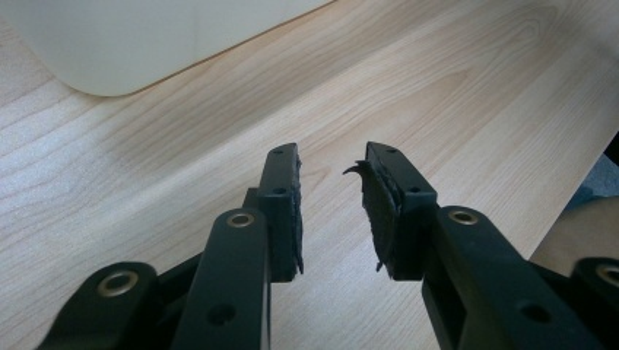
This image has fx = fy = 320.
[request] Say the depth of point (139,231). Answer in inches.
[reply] 5.5
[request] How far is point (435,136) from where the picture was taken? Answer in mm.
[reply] 209
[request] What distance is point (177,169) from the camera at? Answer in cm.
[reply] 15.2
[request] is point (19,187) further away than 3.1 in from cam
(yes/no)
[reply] Yes.
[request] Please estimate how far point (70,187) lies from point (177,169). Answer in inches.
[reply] 1.7
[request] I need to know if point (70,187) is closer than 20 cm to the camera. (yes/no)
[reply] Yes.
